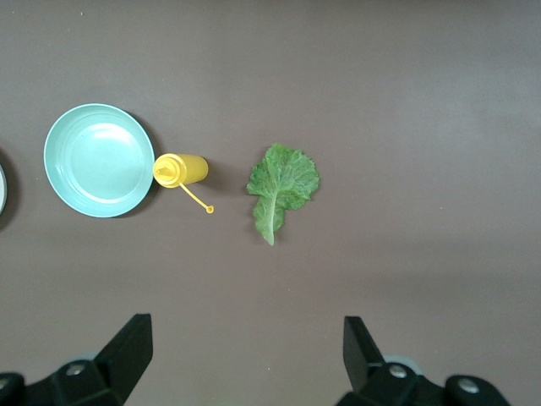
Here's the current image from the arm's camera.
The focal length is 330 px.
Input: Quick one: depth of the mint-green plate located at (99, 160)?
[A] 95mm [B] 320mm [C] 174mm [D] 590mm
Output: D
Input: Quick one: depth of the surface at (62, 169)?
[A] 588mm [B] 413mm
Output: A
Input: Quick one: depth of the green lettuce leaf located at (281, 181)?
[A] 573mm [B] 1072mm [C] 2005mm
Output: A
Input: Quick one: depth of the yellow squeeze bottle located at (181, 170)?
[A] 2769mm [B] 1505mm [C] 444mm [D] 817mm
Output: C
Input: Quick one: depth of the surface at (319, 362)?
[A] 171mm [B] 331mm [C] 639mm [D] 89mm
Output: C
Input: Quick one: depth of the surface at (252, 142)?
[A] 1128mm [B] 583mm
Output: B
